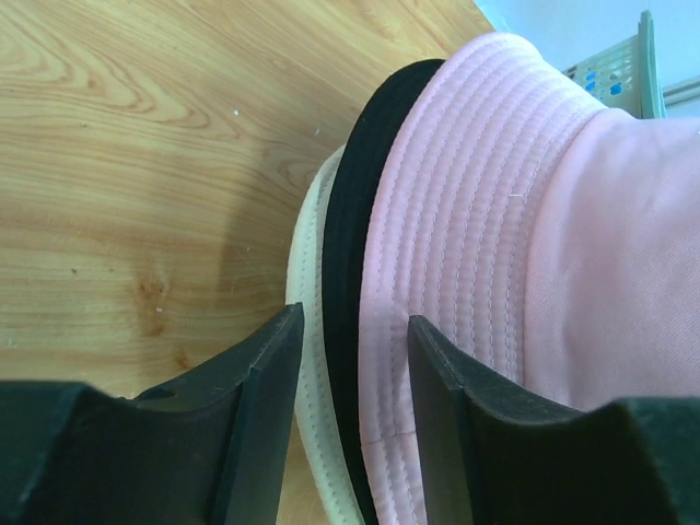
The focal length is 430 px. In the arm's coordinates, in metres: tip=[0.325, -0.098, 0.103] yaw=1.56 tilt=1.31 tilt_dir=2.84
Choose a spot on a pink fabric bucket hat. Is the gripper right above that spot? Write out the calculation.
Pink fabric bucket hat: pixel (536, 221)
Spot straight below the gripper: (354, 319)
Offset right in the image ≈ 0.025 m
Offset up in the image ≈ 0.029 m
Image right, in the arm's axes = (cos(yaw), sin(yaw)) = (cos(1.56), sin(1.56)) = (0.011, 1.000)
Image up, in the arm's axes = (-sin(yaw), cos(yaw)) = (-1.000, 0.011)
Move = offset right × image right + offset up × image up = 0.025 × (0.011, 1.000) + 0.029 × (-1.000, 0.011) = (-0.029, 0.025) m
Goal = tip + move = (0.325, -0.098) + (-0.029, 0.025) = (0.296, -0.073) m
Length of the move = √((-0.029)² + 0.025²) = 0.038 m
Lined up (within 0.02 m)? 0.038 ≥ 0.02, so no
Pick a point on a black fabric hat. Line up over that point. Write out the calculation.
Black fabric hat: pixel (375, 130)
Spot straight below the gripper: (354, 319)
Offset right in the image ≈ 0.002 m
Offset up in the image ≈ 0.075 m
Image right, in the arm's axes = (cos(yaw), sin(yaw)) = (cos(1.56), sin(1.56)) = (0.011, 1.000)
Image up, in the arm's axes = (-sin(yaw), cos(yaw)) = (-1.000, 0.011)
Move = offset right × image right + offset up × image up = 0.002 × (0.011, 1.000) + 0.075 × (-1.000, 0.011) = (-0.075, 0.003) m
Goal = tip + move = (0.325, -0.098) + (-0.075, 0.003) = (0.250, -0.095) m
Length of the move = √((-0.075)² + 0.003²) = 0.075 m
Lined up before moving (within 0.02 m)? 0.075 ≥ 0.02, so no
